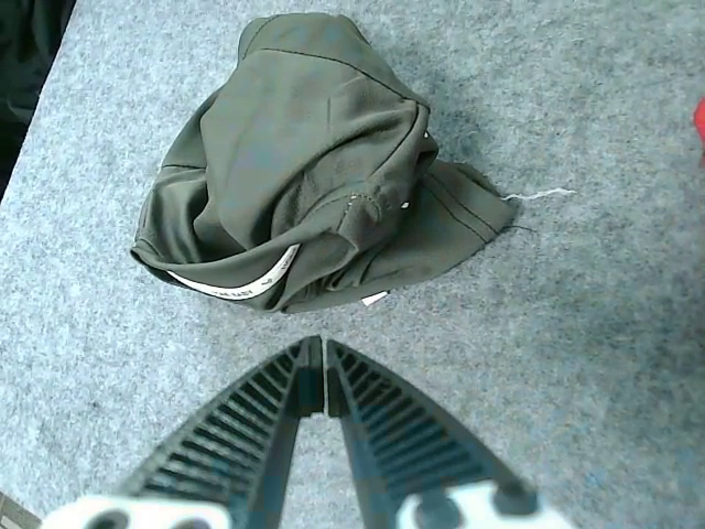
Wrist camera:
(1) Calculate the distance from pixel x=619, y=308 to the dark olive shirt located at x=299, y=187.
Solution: 14.4 cm
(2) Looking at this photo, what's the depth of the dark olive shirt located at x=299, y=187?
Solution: 20.1 cm
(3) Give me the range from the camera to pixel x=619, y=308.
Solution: 21.1 cm
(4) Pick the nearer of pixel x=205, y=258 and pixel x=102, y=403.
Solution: pixel x=205, y=258
